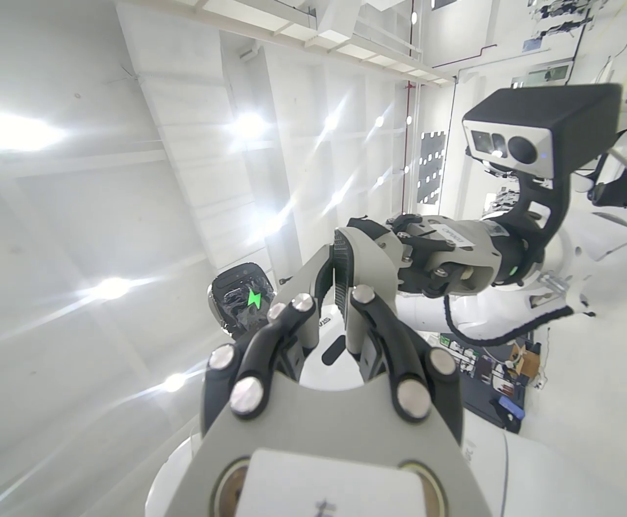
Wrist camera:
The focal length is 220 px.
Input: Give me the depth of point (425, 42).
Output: 4955 millimetres.
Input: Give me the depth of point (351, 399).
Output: 62 millimetres.
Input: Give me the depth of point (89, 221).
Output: 1978 millimetres.
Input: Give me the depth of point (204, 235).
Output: 2484 millimetres.
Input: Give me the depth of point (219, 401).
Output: 64 millimetres.
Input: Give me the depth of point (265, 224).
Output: 3250 millimetres.
